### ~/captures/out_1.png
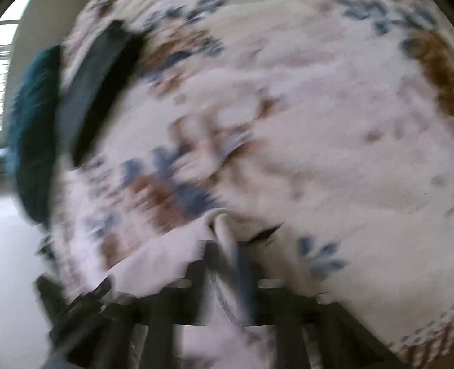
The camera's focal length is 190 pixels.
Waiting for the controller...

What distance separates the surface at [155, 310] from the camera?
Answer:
5.7 centimetres
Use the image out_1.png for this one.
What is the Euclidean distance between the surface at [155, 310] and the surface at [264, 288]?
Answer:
4.6 centimetres
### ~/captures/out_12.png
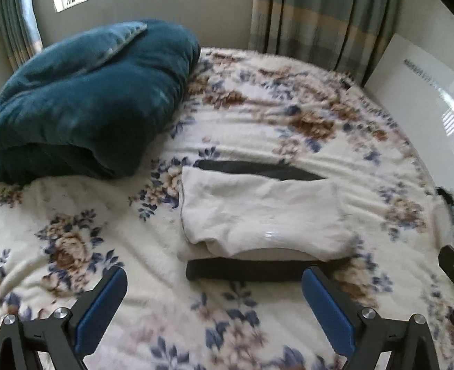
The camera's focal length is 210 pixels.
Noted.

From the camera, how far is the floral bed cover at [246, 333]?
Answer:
28.0 centimetres
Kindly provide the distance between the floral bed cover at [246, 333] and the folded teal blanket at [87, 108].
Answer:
48.1 centimetres
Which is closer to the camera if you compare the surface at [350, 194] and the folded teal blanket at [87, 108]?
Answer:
the folded teal blanket at [87, 108]
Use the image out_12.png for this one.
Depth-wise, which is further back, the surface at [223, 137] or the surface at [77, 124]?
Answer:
the surface at [223, 137]
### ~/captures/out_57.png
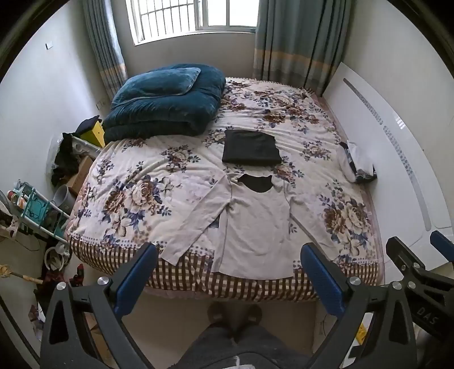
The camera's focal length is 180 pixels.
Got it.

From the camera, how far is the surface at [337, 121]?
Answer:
121.0 centimetres
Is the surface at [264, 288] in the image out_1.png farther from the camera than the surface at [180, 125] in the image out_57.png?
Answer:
no
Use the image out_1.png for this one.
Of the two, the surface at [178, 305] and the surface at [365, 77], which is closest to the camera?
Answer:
the surface at [178, 305]
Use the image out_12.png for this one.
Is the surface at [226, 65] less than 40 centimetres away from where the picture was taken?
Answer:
no
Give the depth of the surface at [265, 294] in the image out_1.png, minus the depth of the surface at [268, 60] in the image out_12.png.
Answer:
-83.6 centimetres
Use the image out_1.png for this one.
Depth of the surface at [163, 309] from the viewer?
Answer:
5.8 centimetres
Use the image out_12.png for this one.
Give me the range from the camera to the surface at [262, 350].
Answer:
26.4 centimetres
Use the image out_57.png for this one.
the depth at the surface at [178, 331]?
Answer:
85.5 centimetres
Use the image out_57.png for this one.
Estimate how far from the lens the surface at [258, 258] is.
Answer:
66.6 centimetres
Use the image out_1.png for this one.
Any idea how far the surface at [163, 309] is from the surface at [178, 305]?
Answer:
0.8 centimetres
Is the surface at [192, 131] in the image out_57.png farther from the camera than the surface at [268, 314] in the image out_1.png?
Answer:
yes
